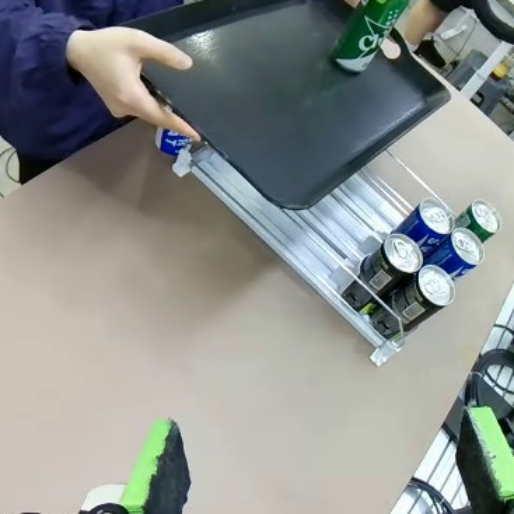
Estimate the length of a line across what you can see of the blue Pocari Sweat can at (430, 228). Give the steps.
Actual span ~ 5.3 cm
Opposite edges: (411, 211), (444, 240)
Span in pixels = sqrt((444 - 411)**2 + (240 - 211)**2) = 44 px
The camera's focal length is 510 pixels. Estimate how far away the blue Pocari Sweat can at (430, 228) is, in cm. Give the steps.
Depth = focal length * actual span / span in pixels = 510 * 5.3 / 44 = 61.4 cm
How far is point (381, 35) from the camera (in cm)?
56.4
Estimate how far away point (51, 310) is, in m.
0.518
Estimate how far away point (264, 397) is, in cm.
56.5
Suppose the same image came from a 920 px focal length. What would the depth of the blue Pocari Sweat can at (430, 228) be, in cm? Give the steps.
Depth = focal length * actual span / span in pixels = 920 * 5.3 / 44 = 110.8 cm
